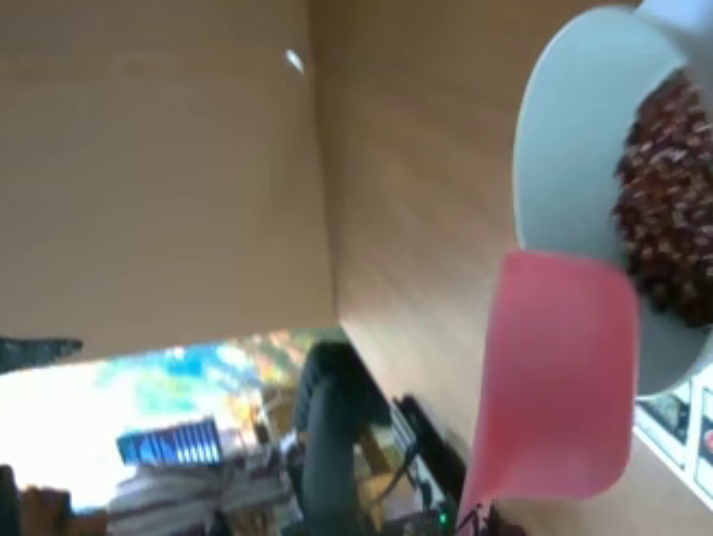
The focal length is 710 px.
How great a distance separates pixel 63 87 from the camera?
940 millimetres

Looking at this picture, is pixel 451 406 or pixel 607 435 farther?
pixel 451 406

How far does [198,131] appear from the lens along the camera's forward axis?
38.98 inches

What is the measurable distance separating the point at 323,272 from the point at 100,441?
2.079 metres

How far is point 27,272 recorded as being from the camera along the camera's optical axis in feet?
3.323

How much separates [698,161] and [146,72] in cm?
84.6

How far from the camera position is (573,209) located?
0.267 metres

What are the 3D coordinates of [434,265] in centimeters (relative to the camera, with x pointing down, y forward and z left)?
(-0.2, 63.7, -7.2)

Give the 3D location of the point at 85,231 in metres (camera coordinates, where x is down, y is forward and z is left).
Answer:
(-0.047, 1.009, 0.350)

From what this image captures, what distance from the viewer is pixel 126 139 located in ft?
3.204

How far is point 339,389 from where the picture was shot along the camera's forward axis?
68.67 inches

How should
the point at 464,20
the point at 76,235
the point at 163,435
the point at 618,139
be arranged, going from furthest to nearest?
1. the point at 163,435
2. the point at 76,235
3. the point at 464,20
4. the point at 618,139

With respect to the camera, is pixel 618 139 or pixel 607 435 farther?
pixel 618 139

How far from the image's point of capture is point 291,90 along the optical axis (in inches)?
39.09

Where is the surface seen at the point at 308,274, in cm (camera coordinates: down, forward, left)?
(1.1, 109.6, 6.7)

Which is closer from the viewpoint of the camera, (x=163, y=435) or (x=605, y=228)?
(x=605, y=228)

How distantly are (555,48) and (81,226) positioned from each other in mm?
886

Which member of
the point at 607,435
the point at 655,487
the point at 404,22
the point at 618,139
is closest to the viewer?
the point at 607,435

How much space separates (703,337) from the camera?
0.735 feet

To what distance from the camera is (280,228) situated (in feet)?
3.484

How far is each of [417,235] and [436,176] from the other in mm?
91

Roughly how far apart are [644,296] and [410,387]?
0.548 metres

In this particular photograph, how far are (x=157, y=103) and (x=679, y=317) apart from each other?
33.39 inches
